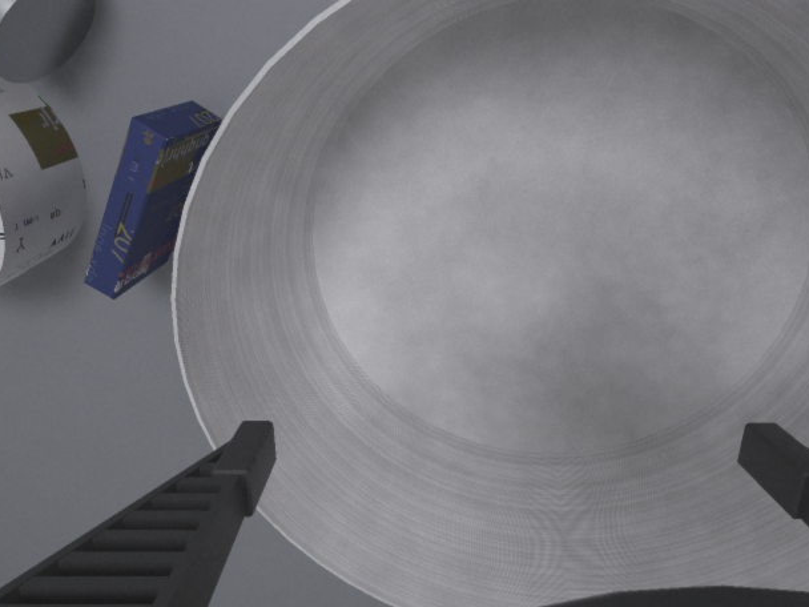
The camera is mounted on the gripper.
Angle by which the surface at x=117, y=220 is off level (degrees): 0
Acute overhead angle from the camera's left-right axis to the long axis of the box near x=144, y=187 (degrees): 60
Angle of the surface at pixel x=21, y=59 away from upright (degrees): 0
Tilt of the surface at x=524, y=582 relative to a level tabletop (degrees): 88
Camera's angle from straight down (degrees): 29
